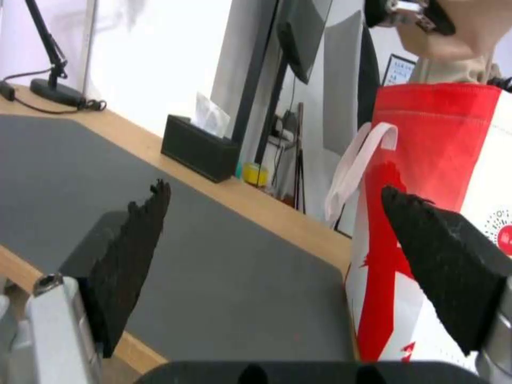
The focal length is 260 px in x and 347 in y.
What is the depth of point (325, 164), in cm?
298.5
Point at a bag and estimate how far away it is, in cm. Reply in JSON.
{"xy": [438, 144], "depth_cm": 25.2}
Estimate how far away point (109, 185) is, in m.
0.510
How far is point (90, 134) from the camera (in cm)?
69.0
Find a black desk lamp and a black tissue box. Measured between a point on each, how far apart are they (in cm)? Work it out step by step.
Black desk lamp: at (52, 91), depth: about 81.4 cm
Black tissue box: at (210, 155), depth: about 75.6 cm
Difference in the image plane: about 54.1 cm
Depth difference = 81.4 - 75.6 = 5.8 cm
Total distance = sqrt(difference in the image plane^2 + depth difference^2) = sqrt(54.1^2 + 5.8^2) = 54.4 cm
